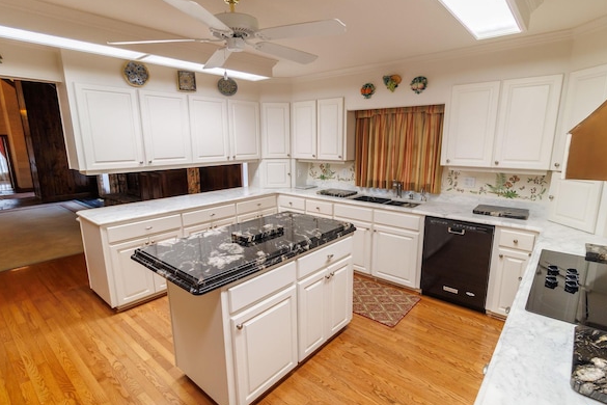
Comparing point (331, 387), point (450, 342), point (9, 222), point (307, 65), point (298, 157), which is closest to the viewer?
point (331, 387)

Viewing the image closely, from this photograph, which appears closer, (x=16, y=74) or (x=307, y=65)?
(x=16, y=74)

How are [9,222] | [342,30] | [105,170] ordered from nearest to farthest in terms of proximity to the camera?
[342,30]
[105,170]
[9,222]

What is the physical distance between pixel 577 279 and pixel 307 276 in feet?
4.77

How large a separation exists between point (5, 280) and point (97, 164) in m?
2.00

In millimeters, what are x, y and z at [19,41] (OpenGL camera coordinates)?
(-2302, 1307, -2598)

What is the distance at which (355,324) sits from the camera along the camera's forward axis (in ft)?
8.91

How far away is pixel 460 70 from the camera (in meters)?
3.03

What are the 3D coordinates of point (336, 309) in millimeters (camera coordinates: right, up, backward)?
(268, -860, -2453)

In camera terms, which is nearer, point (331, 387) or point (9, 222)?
point (331, 387)

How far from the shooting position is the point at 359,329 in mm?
2642

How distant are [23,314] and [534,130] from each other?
488cm

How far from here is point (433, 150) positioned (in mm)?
3438

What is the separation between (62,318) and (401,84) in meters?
4.08

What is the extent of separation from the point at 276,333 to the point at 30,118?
8648 millimetres

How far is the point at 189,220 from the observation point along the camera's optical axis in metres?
3.38

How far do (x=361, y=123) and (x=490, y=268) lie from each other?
228 cm

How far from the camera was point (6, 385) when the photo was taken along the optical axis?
81.9 inches

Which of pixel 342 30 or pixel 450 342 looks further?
pixel 450 342

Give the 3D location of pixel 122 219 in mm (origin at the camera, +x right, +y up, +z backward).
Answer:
(-1630, -156, -2847)

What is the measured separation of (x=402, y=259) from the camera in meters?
3.21

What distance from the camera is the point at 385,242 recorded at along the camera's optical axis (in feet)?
10.9

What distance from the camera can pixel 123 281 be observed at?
2931 millimetres
